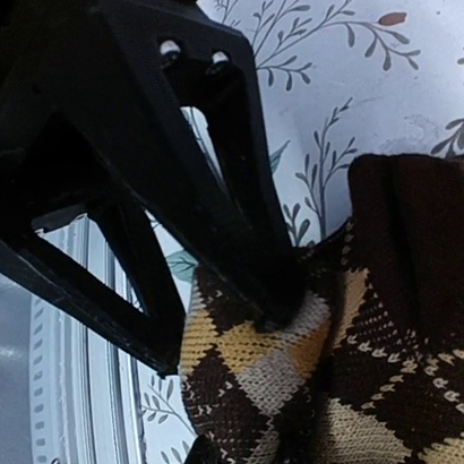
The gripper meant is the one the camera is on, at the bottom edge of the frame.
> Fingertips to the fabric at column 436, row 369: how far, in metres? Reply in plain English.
0.053 meters.
